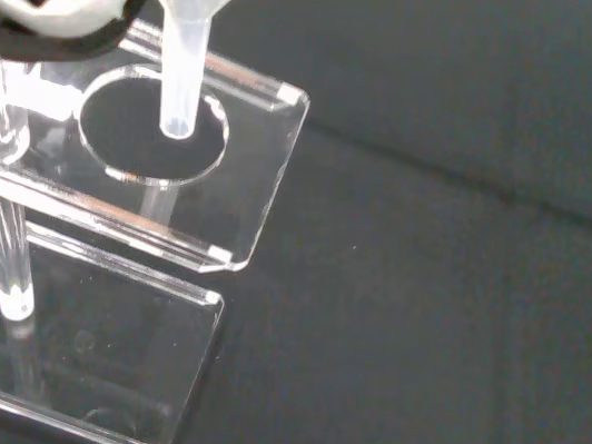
> the depth at the point at (20, 79)?
A: 359 mm B: 217 mm
B
> Which of the point at (190, 43) and the point at (505, 111) is at the front, depth-wise?
A: the point at (190, 43) B: the point at (505, 111)
A
> Estimate the distance that separates the point at (405, 352) and the point at (20, 79).
A: 135 mm B: 279 mm C: 65 mm D: 577 mm
B
> For the point at (561, 426) and the point at (297, 121), which is farther from the camera?
A: the point at (561, 426) B: the point at (297, 121)
A
> How far away from the viewer does the point at (296, 9) sit?
A: 973 mm B: 1705 mm C: 2988 mm D: 556 mm
D
